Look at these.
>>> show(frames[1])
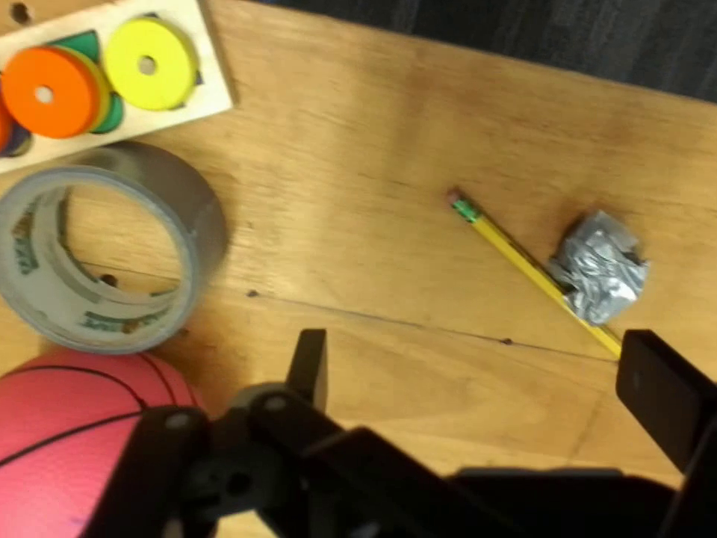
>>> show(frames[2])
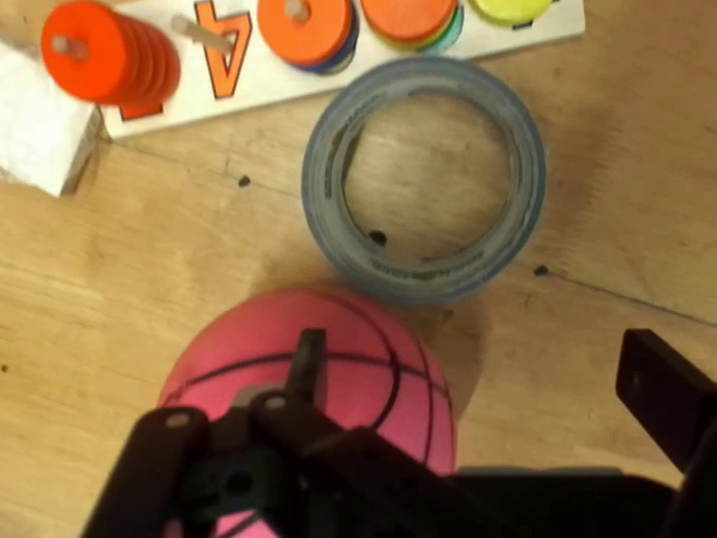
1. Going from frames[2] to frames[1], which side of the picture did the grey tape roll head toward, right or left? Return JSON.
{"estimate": "left"}
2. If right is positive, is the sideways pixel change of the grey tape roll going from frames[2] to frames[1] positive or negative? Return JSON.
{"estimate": "negative"}
